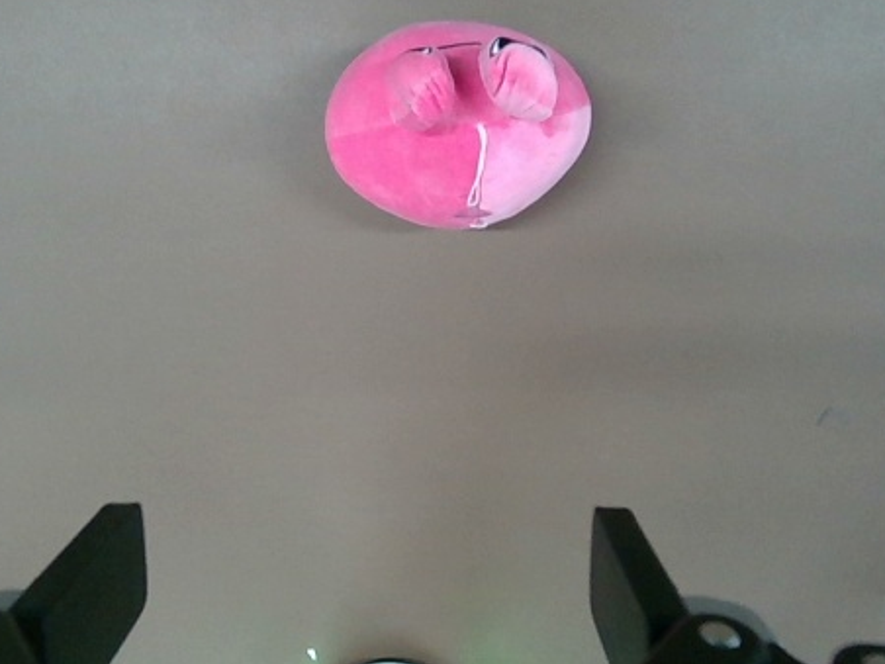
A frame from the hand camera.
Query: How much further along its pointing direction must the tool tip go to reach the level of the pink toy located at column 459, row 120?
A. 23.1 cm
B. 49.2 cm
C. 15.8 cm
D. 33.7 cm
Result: D. 33.7 cm
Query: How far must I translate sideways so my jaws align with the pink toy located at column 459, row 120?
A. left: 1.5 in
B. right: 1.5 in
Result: B. right: 1.5 in
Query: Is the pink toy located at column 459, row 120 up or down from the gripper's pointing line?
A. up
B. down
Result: A. up
